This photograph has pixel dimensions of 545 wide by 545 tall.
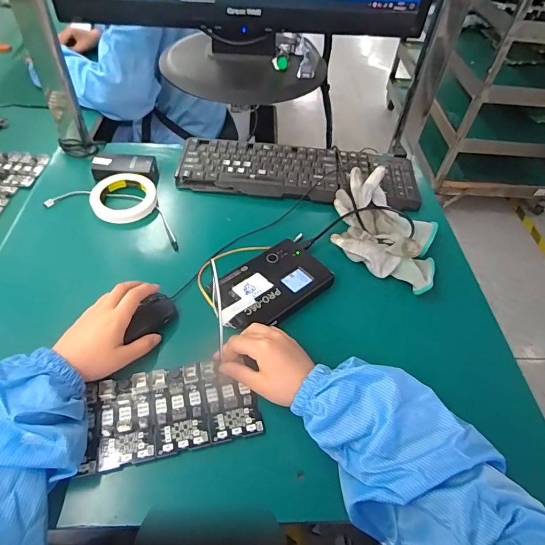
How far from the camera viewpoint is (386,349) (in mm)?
592

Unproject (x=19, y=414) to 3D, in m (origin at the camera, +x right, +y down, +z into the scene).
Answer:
(-0.225, 0.127, 0.331)

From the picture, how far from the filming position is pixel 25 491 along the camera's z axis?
331mm

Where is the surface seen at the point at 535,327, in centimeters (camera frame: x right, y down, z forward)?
(108.4, 23.2, 160.2)

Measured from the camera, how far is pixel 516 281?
1763mm

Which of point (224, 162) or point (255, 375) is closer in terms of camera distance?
point (255, 375)

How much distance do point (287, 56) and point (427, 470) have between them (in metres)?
0.568

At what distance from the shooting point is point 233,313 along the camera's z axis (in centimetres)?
49.2

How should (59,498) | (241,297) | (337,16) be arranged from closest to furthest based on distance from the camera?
(59,498)
(241,297)
(337,16)

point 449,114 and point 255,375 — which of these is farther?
point 449,114

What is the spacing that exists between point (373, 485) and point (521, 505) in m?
0.119

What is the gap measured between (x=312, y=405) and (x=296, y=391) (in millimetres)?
22

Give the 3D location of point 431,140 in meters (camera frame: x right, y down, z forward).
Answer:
(0.726, -0.598, 1.797)

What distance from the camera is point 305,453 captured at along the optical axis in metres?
0.398

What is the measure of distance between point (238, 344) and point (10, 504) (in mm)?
246

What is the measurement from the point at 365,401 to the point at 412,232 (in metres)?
0.329

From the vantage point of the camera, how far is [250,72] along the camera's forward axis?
565mm

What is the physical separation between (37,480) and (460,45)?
236.2 centimetres

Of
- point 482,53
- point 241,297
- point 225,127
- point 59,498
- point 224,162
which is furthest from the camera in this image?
point 482,53

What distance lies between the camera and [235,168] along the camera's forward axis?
0.705m

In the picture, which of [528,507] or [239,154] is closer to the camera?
[528,507]

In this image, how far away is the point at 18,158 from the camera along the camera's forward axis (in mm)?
745

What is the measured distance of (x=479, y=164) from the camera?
1.740m
